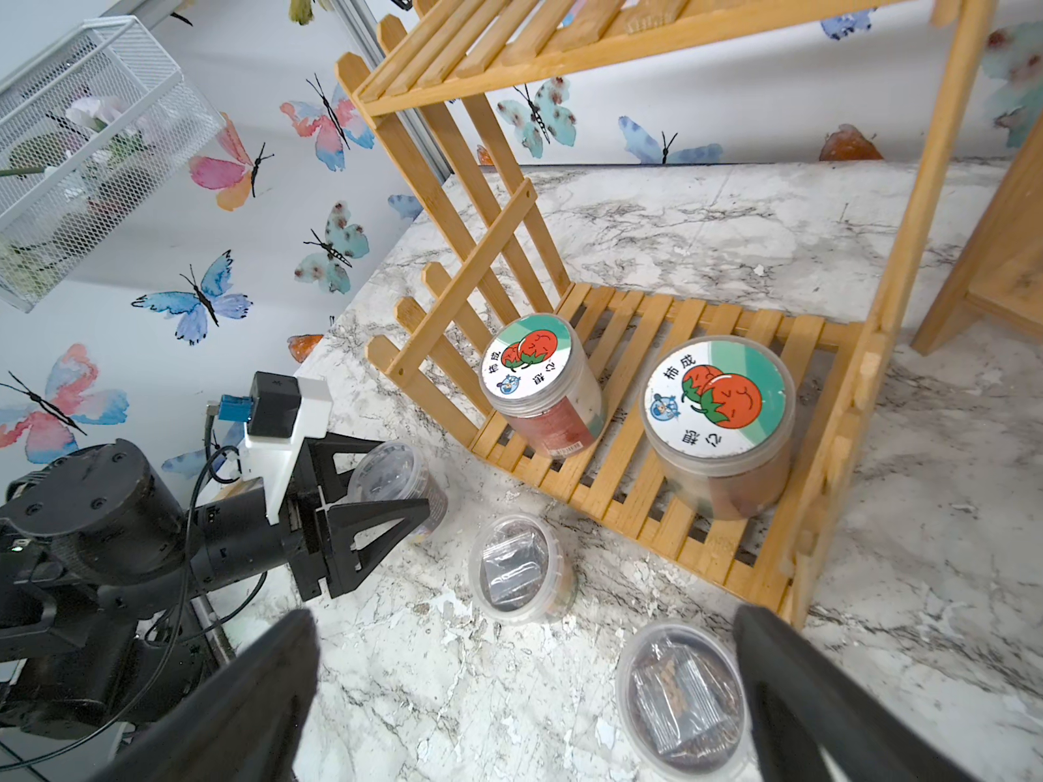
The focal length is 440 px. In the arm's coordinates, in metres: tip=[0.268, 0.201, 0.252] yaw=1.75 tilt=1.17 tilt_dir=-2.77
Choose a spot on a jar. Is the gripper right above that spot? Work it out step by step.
Jar: at (718, 395)
Spot straight below the gripper: (669, 708)
Error right in the picture ≈ 0.065 m
Error up in the picture ≈ 0.137 m
Picture right, in the arm's axes = (cos(yaw), sin(yaw)) = (cos(1.75), sin(1.75)) = (-0.178, 0.984)
Picture up, in the arm's axes = (-sin(yaw), cos(yaw)) = (-0.984, -0.178)
Move = error right × picture right + error up × picture up = 0.065 × (-0.178, 0.984) + 0.137 × (-0.984, -0.178) = (-0.146, 0.040) m
Target = tip + move = (0.268, 0.201) + (-0.146, 0.040) = (0.122, 0.241) m
Length of the move = √((-0.146)² + 0.040²) = 0.151 m
Lined up (within 0.02 m)? 0.151 ≥ 0.02, so no
